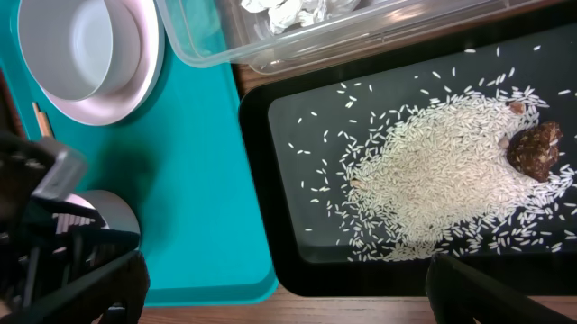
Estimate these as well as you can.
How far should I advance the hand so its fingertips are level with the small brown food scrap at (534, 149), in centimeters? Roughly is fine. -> 11 cm
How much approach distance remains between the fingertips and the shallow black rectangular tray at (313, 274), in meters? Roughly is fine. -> 0.14 m
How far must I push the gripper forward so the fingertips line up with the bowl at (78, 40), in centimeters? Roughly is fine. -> 28 cm
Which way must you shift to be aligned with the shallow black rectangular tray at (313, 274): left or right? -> Right
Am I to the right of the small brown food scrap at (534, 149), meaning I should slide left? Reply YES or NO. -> NO
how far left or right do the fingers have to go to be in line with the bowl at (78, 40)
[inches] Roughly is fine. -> Left by 9 in
